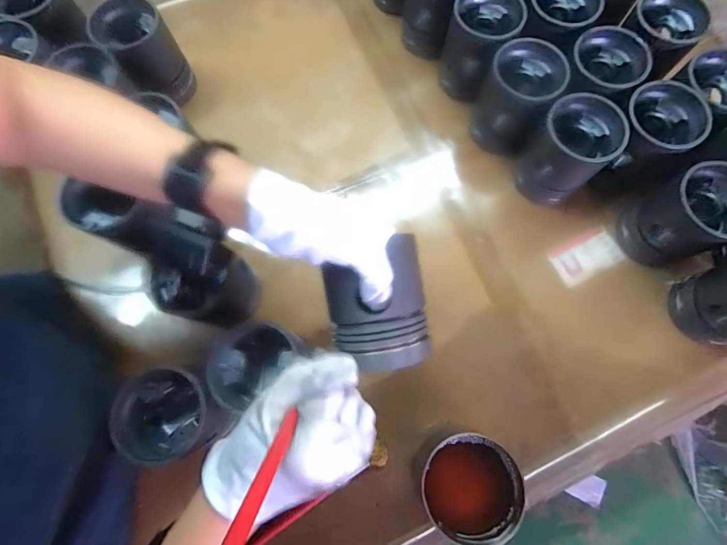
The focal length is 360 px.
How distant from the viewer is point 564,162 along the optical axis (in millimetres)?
454

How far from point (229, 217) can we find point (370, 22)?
0.50 metres

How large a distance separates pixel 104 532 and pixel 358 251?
15.68 inches

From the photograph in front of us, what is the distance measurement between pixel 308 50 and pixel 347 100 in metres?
0.12

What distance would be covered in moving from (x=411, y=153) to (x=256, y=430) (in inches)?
16.95

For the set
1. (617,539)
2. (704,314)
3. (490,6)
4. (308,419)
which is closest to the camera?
(308,419)

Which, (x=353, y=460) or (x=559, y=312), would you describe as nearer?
(x=353, y=460)

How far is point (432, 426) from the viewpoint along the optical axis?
0.45 meters

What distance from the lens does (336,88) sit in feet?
1.85

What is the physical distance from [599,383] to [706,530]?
1294 mm

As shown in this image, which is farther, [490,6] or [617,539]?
[617,539]

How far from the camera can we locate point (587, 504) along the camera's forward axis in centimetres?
118.3

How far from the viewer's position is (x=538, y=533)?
1136 millimetres

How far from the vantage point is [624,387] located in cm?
44.5

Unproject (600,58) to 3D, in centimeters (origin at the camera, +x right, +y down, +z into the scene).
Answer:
(31.1, -28.1, 47.7)

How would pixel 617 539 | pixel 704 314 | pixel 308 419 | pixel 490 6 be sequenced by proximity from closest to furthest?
pixel 308 419
pixel 704 314
pixel 490 6
pixel 617 539

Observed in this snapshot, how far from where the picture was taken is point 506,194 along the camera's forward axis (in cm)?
50.2

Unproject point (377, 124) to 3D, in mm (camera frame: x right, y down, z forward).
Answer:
(22, -223, 548)

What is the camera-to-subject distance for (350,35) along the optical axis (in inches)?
23.42

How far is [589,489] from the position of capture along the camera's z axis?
3.956 ft

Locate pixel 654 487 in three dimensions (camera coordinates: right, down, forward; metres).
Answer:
(0.935, 0.692, 1.169)

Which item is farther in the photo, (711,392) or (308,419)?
(711,392)

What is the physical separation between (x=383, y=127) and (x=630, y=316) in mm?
427
